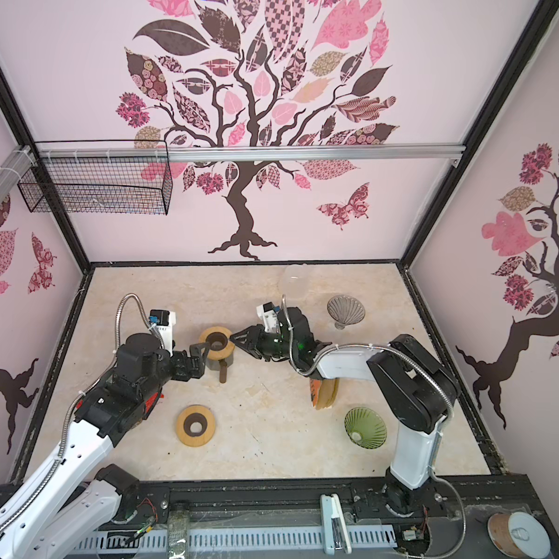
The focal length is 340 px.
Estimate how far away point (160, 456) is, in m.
0.828
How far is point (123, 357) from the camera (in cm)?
54.1
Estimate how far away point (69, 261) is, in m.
1.173
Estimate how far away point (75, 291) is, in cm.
120.7
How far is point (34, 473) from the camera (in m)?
0.454
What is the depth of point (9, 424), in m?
0.847
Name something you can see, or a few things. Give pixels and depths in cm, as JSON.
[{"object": "translucent plastic cup", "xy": [296, 280], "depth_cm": 115.3}]
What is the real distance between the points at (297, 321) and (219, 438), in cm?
36.6
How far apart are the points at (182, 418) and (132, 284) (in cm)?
52.1
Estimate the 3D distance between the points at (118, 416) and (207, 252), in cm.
80.5
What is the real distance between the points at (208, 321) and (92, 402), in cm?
56.7
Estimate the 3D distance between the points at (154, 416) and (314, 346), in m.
0.454
